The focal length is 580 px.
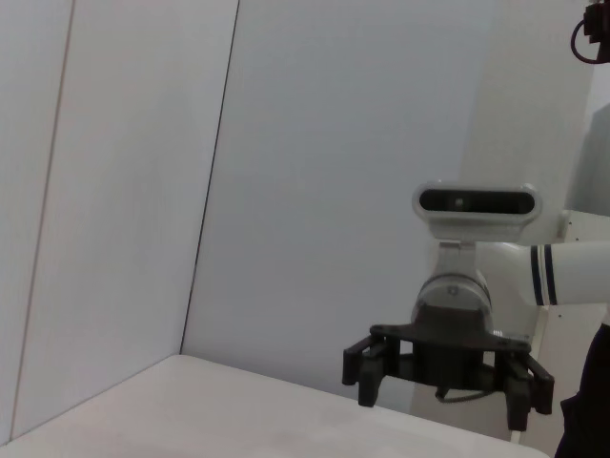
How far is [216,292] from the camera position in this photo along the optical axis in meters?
0.955

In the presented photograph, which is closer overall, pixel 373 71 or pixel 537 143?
pixel 373 71

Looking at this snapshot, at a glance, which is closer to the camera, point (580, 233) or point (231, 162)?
point (231, 162)

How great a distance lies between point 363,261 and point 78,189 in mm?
453

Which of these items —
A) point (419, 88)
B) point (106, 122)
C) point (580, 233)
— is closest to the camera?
point (106, 122)

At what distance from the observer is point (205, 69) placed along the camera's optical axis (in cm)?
86.0

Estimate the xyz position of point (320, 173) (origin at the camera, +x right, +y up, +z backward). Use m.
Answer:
(0.035, 0.093, -0.921)

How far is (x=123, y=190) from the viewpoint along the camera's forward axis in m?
0.703

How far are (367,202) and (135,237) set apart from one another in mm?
359

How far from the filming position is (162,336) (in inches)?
35.11

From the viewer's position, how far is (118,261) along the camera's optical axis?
0.722 meters

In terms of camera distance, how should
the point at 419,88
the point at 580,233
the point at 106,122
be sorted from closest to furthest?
the point at 106,122 < the point at 419,88 < the point at 580,233

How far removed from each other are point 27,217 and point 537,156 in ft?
5.405

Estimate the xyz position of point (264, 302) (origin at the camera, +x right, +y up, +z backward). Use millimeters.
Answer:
(-56, -116, -940)

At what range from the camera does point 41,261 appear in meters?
0.580

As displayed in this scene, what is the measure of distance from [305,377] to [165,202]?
357 mm

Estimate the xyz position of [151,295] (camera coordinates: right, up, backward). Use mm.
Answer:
(-209, -90, -824)

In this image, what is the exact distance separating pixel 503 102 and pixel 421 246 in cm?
113.1

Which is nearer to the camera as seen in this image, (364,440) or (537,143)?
(364,440)

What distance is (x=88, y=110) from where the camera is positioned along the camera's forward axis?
0.608 m

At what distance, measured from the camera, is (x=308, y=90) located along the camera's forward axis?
92.4 cm

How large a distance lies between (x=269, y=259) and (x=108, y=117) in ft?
1.229

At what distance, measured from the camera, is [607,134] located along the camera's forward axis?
6.564ft
